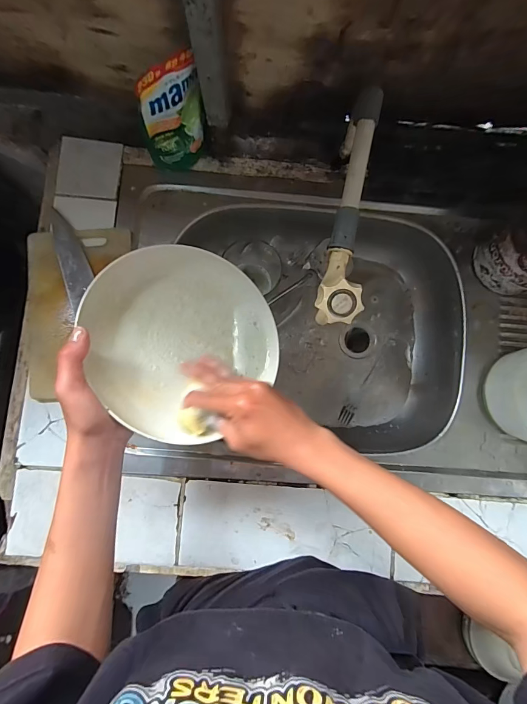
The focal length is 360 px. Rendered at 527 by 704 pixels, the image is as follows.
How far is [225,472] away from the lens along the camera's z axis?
50.5 centimetres

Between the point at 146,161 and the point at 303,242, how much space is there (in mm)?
293

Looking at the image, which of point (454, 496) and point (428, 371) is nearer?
point (454, 496)

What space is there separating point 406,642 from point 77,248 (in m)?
0.645

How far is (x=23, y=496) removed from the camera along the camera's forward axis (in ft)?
1.642

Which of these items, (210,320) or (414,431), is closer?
(210,320)

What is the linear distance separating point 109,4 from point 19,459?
57.1 centimetres

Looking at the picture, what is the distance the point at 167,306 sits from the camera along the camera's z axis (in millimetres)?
410

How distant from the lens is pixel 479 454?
52.5 centimetres

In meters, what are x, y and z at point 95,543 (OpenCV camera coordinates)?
(-0.154, 0.175, 0.325)

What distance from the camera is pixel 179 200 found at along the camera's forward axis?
22.05 inches

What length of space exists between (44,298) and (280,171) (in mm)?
405

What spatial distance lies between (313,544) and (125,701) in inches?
12.27

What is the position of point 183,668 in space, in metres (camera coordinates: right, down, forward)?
(-0.057, 0.224, 0.252)

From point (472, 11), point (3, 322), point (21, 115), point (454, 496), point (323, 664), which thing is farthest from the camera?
point (3, 322)

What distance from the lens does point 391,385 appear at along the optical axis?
25.28 inches

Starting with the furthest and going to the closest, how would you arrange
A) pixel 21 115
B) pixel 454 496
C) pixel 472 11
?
pixel 21 115 → pixel 454 496 → pixel 472 11

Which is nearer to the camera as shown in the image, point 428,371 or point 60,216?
point 60,216

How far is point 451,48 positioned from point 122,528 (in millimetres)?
739

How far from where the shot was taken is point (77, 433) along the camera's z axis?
0.322m

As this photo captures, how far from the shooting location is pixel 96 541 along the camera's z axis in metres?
0.326

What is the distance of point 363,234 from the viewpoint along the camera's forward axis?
0.783 m

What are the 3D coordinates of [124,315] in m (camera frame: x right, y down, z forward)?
(-0.149, -0.039, 0.381)
